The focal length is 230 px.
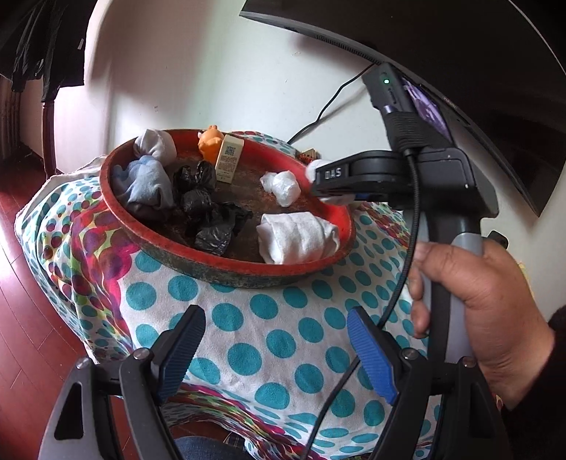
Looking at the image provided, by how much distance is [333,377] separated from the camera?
14.9 centimetres

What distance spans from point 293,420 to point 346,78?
61.8cm

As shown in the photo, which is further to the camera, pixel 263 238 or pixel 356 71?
pixel 356 71

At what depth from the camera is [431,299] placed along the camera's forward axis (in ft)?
0.40

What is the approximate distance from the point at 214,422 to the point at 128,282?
19.02 inches

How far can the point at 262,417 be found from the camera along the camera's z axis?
159 millimetres

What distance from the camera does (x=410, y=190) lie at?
119 millimetres

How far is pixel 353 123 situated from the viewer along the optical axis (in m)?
0.49

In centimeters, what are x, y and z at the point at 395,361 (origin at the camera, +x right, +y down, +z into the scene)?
(4.3, 4.8, 6.5)

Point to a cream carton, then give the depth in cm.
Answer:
(230, 158), 29.4 cm

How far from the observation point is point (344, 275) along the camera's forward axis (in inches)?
10.17

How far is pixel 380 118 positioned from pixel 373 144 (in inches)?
2.79

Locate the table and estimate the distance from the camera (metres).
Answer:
(243,344), 0.146 metres

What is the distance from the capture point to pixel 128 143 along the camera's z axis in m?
0.23

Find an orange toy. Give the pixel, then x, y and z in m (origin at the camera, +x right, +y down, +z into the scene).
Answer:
(210,137), at (-0.114, -0.148, 0.325)

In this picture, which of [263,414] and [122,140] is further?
[122,140]

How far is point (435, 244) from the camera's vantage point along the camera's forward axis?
0.11 meters

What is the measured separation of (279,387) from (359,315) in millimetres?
84

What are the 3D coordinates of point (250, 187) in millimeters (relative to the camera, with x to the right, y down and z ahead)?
(-49, -65, 335)

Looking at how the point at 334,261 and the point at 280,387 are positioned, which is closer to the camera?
the point at 280,387

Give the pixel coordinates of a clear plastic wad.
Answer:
[283, 185]
